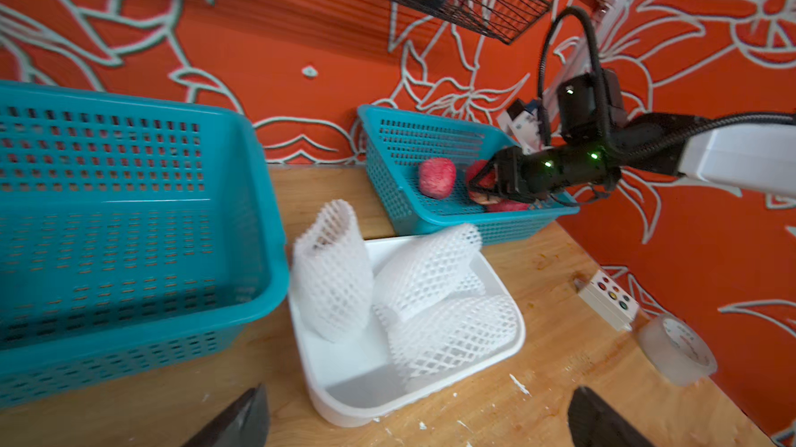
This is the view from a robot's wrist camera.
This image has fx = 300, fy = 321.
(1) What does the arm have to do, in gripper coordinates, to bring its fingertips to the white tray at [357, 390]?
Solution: 2.4 inches to the left, then 6.7 inches down, then 5.2 inches forward.
